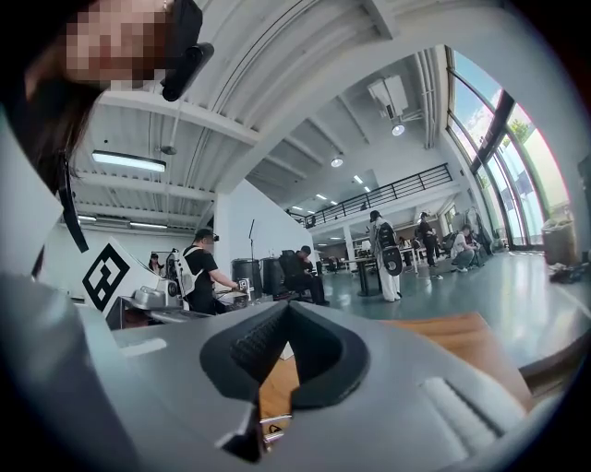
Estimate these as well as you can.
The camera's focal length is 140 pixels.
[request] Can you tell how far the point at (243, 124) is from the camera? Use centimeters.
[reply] approximately 150.6 centimeters
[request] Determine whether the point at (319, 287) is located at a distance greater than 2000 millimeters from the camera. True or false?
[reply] true
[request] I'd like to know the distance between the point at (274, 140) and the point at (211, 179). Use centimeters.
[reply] approximately 166.5 centimeters
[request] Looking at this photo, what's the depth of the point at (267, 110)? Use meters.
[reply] approximately 1.364 meters
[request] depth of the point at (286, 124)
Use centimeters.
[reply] approximately 138.0 centimeters
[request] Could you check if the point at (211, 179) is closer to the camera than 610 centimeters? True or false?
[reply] true
